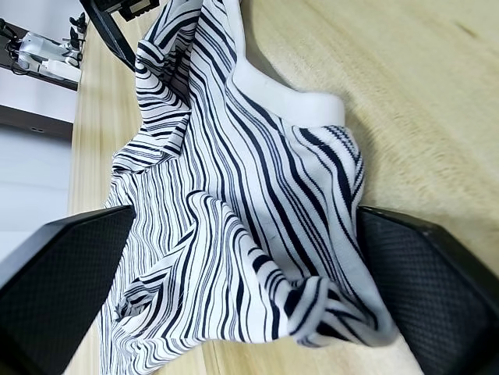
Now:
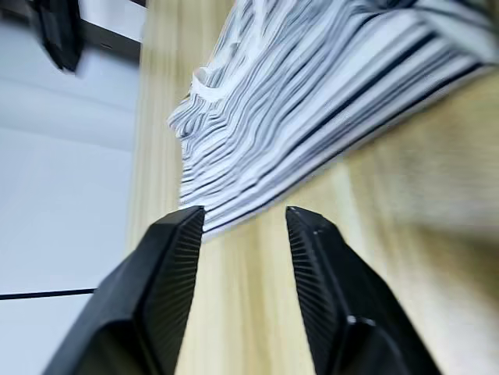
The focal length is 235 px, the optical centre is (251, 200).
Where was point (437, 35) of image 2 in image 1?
moved
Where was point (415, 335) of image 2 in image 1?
on the gripper
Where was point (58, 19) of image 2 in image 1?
out of view
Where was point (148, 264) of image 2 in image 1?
on the gripper
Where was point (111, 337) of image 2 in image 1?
on the gripper
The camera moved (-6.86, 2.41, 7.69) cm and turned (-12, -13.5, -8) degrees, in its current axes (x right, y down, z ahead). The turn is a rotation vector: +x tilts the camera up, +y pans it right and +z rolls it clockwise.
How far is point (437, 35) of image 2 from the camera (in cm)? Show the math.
Same point in image 1: it moved, so can't triangulate
Depth ≈ 8.8 cm
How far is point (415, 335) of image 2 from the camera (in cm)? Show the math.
Same point in image 1: it moves with the camera, so can't triangulate
Depth ≈ 5.0 cm
